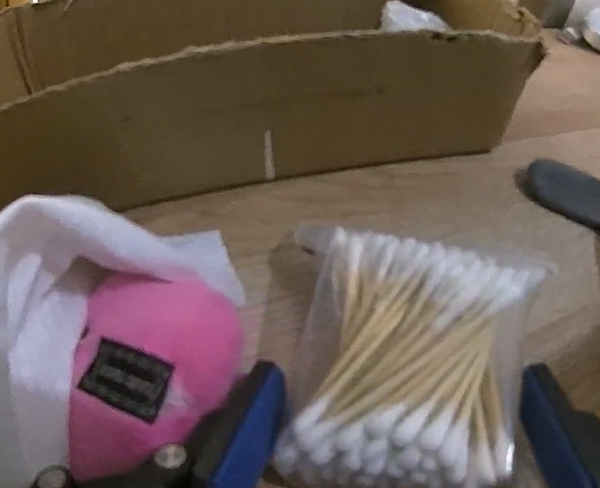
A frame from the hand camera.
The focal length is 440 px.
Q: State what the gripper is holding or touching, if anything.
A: The gripper's jaws are on either side of a clear plastic bag of cotton swabs, but it isn't clear whether they are touching it.
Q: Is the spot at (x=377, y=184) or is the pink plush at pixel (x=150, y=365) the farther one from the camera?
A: The spot at (x=377, y=184)
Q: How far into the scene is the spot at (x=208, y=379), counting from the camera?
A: 10.5 centimeters
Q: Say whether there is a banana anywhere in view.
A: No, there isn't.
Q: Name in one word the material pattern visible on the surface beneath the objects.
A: Woodgrain
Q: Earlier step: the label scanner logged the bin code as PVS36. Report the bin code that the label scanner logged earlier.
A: The label scanner logged the bin code PVS36.
